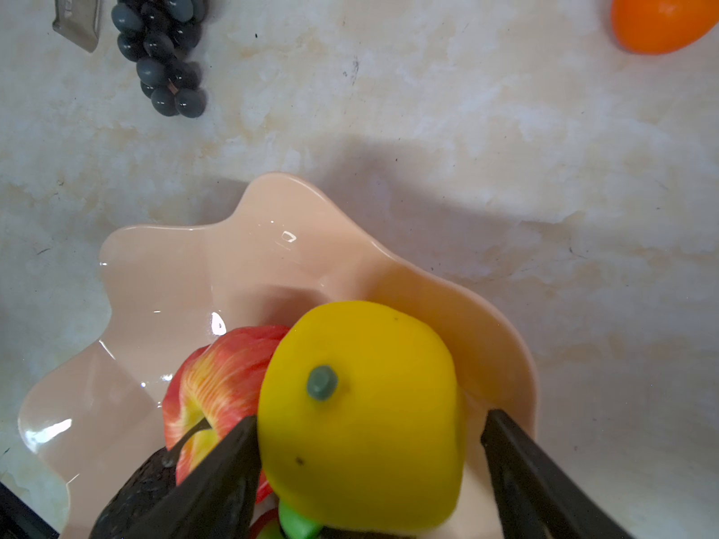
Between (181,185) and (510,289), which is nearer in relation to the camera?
(510,289)

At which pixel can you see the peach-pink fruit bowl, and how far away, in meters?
(187, 280), 0.168 meters

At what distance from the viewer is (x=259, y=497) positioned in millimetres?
117

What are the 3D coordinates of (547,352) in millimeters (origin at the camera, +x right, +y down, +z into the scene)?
(92, 38, 145)

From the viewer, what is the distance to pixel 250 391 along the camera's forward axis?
119 mm

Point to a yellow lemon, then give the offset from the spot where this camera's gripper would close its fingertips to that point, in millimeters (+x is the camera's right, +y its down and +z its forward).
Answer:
[359, 420], offset (-3, -7, -12)

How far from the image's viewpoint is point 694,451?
125 mm

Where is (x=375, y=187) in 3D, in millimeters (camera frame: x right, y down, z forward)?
(10, -47, 179)

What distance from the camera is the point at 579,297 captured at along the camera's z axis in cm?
14.1

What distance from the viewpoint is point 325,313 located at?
101mm

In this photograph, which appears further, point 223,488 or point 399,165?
point 399,165

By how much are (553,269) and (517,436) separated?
0.314ft

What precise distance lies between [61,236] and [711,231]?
0.44m

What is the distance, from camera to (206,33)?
9.24 inches

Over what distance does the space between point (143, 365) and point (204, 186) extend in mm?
117

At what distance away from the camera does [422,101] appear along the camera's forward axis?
173 millimetres

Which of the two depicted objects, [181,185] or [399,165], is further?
[181,185]

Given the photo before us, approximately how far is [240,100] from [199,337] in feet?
0.51

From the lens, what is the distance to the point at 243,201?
0.13m
